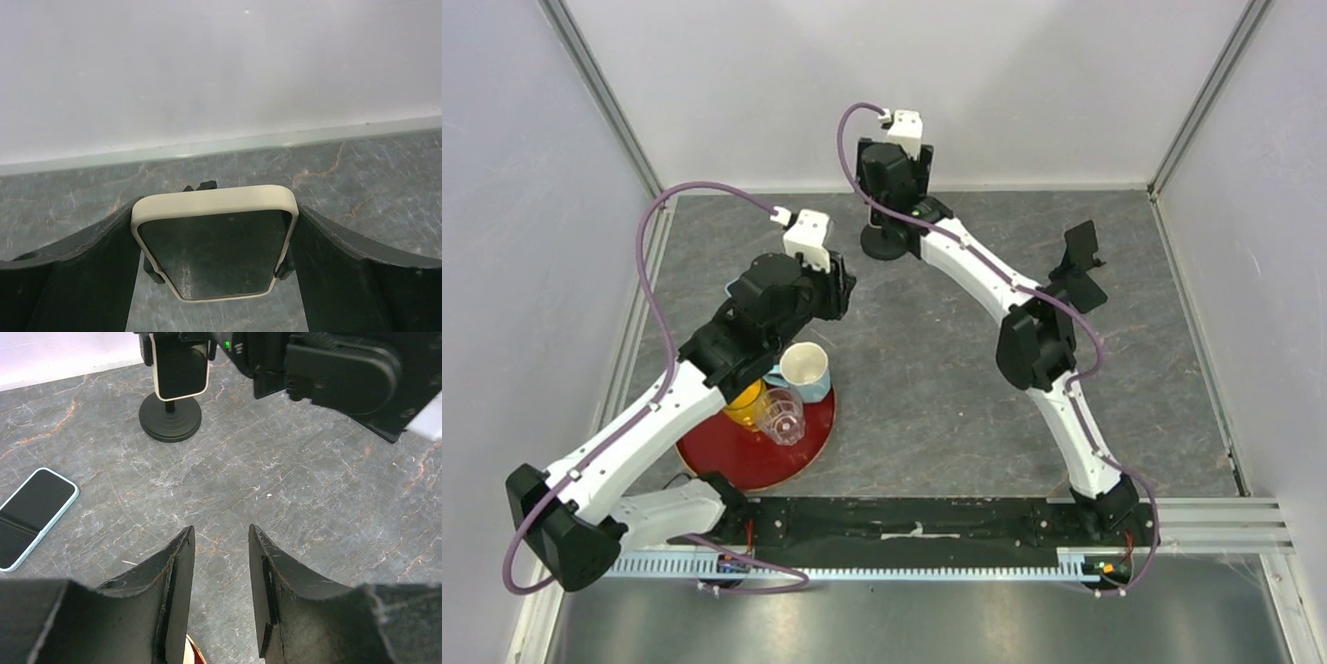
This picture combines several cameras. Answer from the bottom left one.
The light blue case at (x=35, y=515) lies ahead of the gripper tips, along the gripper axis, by 15.3cm.
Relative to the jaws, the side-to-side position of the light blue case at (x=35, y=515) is 27.9cm left.
